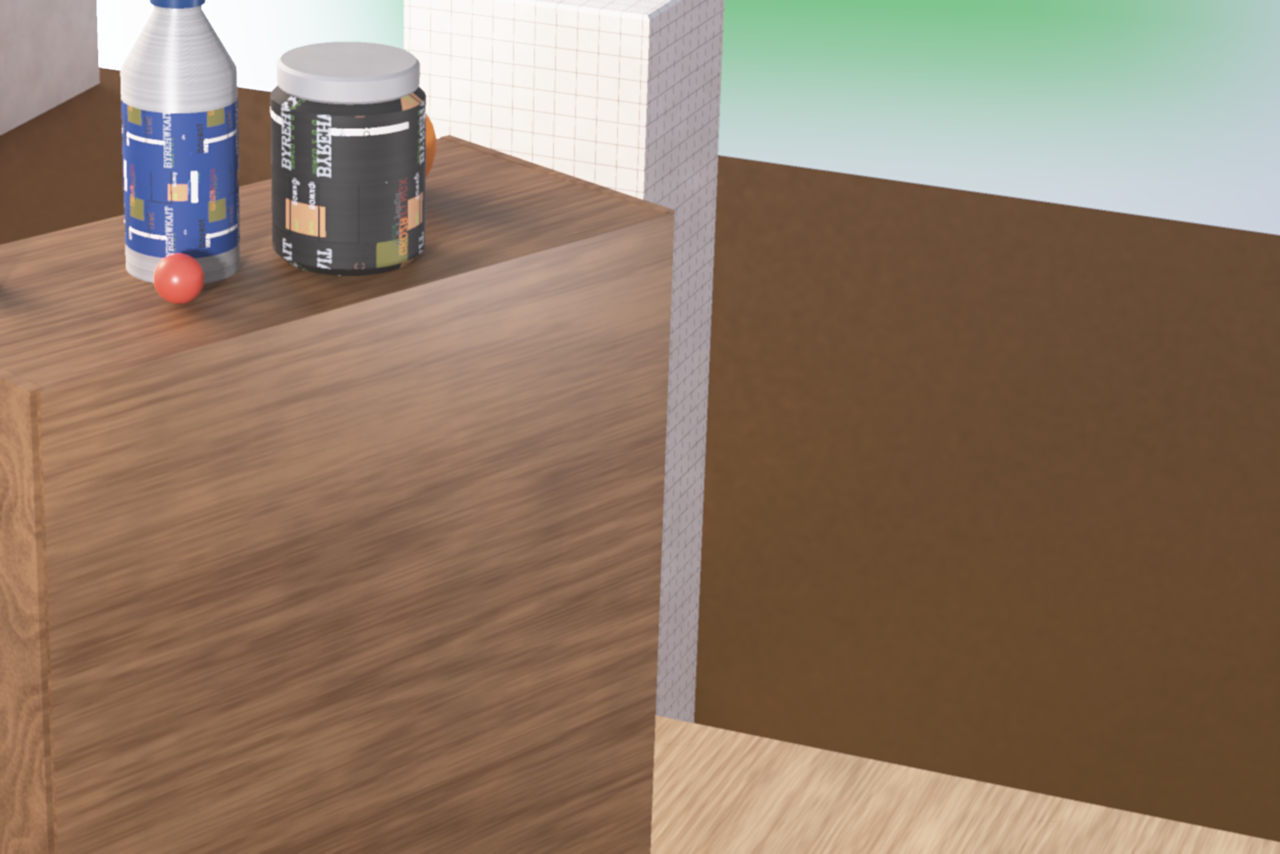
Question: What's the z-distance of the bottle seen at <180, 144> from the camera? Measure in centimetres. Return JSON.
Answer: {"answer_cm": 173}

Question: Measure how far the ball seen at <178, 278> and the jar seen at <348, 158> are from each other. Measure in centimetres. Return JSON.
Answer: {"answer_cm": 12}

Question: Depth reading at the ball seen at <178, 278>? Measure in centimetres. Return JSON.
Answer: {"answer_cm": 172}

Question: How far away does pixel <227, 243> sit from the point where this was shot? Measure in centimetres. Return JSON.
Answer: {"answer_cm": 177}

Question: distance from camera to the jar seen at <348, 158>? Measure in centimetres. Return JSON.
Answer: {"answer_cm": 176}

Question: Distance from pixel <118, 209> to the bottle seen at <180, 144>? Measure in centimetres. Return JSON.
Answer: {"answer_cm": 460}

